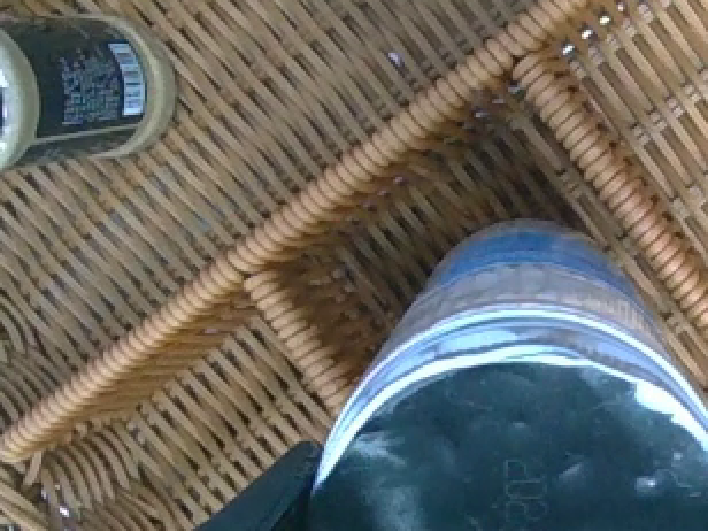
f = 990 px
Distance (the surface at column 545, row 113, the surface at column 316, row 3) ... 3.7 in
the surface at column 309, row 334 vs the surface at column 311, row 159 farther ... The surface at column 311, row 159
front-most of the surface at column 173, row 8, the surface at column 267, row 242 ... The surface at column 267, row 242
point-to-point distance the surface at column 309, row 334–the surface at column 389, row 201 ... 2.3 in
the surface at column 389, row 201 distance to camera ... 11.4 in
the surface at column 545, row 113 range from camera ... 8.7 in
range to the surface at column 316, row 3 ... 11.4 in
